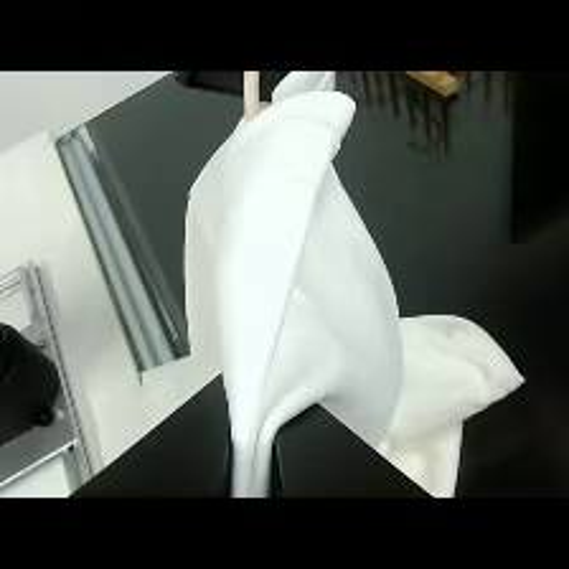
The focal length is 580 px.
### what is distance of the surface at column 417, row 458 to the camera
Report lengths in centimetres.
49.3 cm

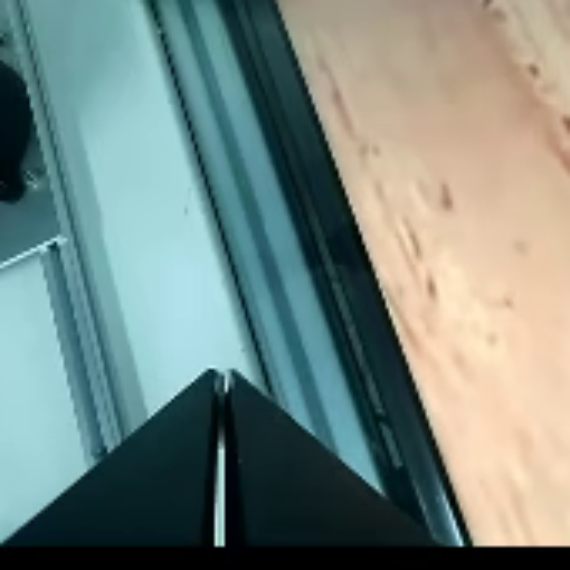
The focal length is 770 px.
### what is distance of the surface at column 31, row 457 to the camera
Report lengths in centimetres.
42.9 cm

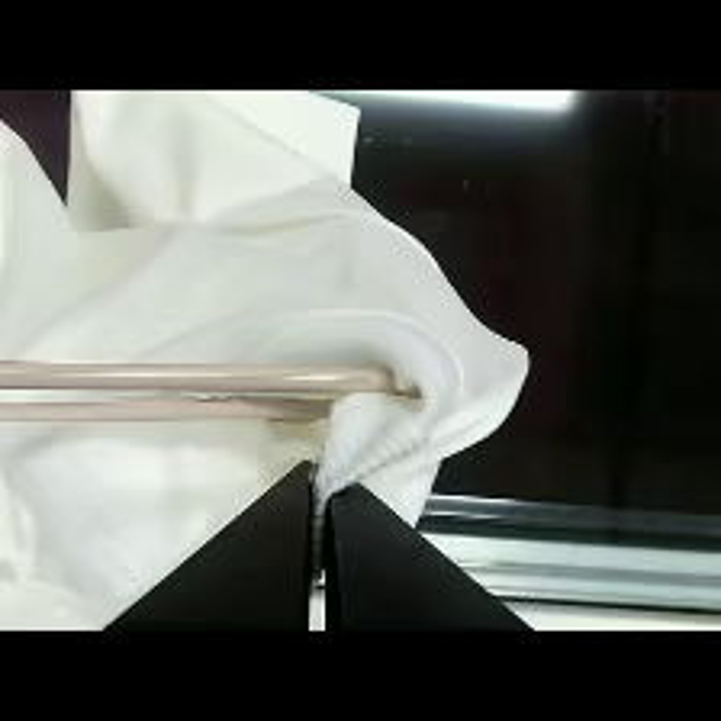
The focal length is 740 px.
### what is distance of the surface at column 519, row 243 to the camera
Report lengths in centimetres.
47.3 cm

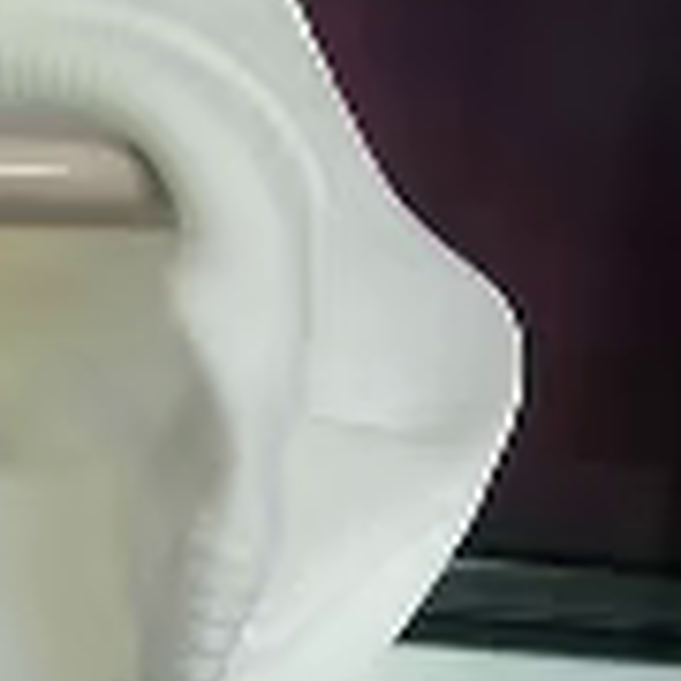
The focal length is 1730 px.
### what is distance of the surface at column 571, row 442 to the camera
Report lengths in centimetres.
49.5 cm

